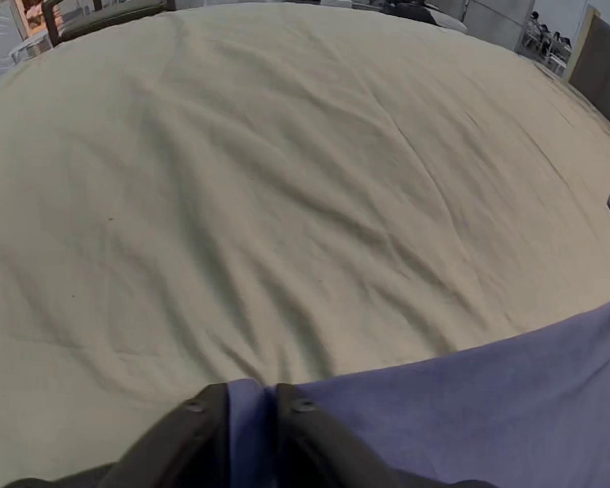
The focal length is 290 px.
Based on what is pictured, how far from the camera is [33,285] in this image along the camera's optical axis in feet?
0.380

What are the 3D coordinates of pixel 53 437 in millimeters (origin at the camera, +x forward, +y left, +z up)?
(77, 115, -92)

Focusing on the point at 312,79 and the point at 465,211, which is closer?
the point at 465,211

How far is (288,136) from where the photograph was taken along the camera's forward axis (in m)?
0.203

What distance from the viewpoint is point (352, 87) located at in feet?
0.864

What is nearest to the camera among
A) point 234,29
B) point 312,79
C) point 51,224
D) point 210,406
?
point 210,406

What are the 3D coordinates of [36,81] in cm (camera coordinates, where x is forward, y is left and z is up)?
(29.8, 45.1, 30.7)

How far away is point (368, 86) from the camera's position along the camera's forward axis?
269 mm

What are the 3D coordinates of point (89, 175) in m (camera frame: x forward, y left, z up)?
(0.166, 0.155, 0.055)

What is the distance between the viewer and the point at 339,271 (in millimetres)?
146

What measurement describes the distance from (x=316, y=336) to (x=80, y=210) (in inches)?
6.57

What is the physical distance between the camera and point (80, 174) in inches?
6.58

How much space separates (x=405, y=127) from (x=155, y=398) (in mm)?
261

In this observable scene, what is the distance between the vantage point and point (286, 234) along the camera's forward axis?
0.506 feet

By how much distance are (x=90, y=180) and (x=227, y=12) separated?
1.761 feet

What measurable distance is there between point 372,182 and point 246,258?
9.7 cm

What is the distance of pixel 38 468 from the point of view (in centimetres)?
6.5

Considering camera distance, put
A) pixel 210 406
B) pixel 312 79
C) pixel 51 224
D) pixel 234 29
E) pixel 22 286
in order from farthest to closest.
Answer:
pixel 234 29 > pixel 312 79 > pixel 51 224 > pixel 22 286 > pixel 210 406

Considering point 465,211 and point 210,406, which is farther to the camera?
point 465,211

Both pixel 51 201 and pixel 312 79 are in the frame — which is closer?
pixel 51 201

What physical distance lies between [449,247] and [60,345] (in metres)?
0.226

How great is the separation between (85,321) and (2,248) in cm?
11.1

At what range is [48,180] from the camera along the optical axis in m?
0.162
